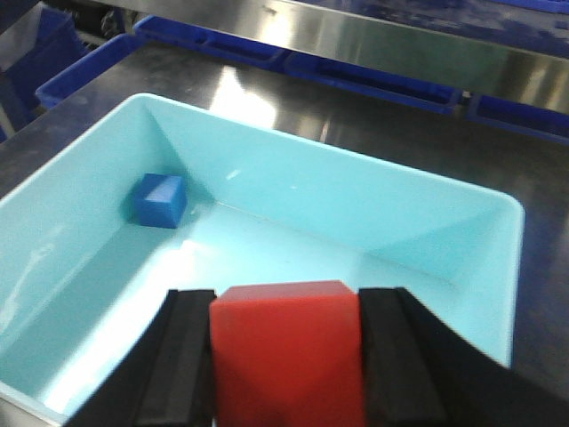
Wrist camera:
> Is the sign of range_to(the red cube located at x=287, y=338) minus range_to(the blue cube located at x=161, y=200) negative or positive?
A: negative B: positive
A: negative
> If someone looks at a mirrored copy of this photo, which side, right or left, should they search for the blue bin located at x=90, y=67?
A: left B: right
B: right
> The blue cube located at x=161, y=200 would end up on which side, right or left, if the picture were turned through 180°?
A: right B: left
A: right
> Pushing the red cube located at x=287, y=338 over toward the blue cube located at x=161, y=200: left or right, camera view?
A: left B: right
A: left
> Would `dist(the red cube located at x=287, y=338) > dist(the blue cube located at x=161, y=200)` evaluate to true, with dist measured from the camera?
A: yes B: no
B: no
